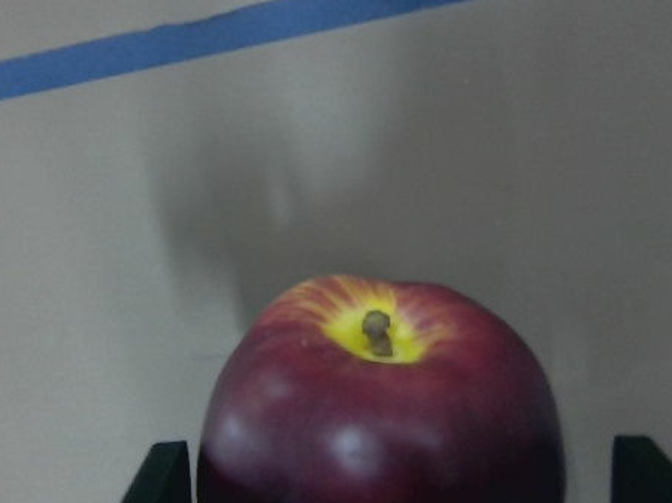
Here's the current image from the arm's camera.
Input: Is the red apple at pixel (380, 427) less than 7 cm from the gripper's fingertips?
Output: Yes
